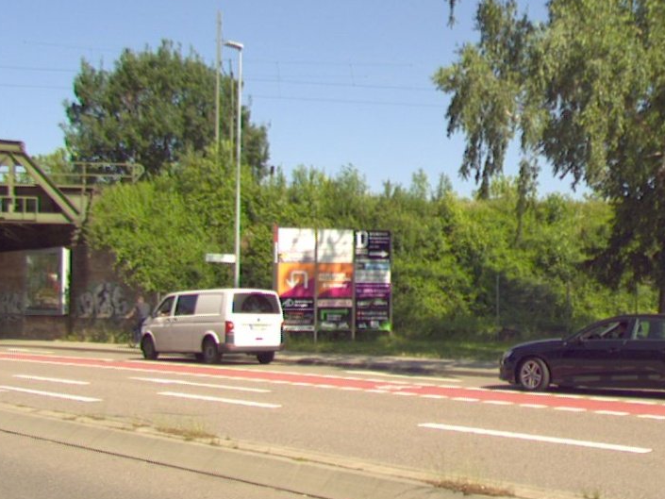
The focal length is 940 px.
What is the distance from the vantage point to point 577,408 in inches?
541

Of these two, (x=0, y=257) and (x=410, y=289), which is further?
(x=0, y=257)

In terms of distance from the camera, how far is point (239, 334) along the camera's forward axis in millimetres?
24527

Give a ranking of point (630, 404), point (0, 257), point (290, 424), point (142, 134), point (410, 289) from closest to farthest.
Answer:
1. point (290, 424)
2. point (630, 404)
3. point (410, 289)
4. point (0, 257)
5. point (142, 134)

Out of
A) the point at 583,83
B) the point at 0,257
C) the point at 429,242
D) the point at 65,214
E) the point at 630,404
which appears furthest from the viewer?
the point at 0,257

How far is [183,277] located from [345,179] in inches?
351

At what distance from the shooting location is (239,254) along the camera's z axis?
129 ft

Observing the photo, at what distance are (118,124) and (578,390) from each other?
1891 inches

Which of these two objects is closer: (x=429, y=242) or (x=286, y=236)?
(x=286, y=236)

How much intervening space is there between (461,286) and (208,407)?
81.7ft

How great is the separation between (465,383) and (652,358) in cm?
543

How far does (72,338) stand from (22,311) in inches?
218

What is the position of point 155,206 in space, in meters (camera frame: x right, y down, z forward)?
(-7.37, -1.75, 41.62)

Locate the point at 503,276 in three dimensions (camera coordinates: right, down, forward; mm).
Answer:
(7158, 1128, 38828)

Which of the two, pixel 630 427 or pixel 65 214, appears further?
pixel 65 214

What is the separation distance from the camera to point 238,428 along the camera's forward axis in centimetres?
1107

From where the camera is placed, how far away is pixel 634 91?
19.2m

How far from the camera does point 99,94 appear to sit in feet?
203

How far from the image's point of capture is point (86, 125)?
59654mm

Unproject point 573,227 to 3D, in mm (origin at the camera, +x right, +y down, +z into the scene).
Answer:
(11155, -974, 42360)

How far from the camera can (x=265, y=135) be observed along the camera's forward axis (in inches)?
2360

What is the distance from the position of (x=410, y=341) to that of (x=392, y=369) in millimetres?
8814

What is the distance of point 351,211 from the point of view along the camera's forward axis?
136 feet
